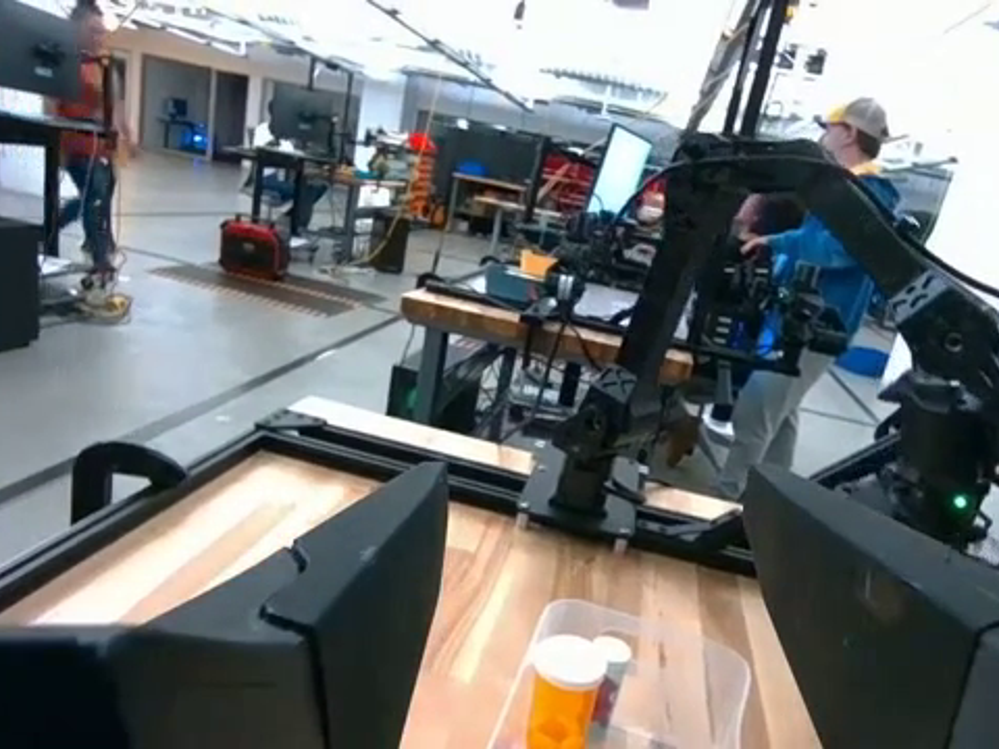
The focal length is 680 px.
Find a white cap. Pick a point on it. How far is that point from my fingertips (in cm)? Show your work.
Where the fingertips would meet: at (610, 497), depth ~ 11.0 cm
White cap: at (569, 658), depth ~ 42.1 cm
Ahead = object depth - fingertip depth = 42.1 - 11.0 = 31.1 cm
Right of the fingertips ~ 0.3 cm
Down from the fingertips ~ 15.5 cm
Distance = sqrt(ahead**2 + right**2 + down**2) = sqrt(31.1**2 + 0.3**2 + 15.5**2) = 34.7 cm
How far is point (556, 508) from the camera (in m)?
0.725
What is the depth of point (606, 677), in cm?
44.4
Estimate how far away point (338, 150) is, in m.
5.253
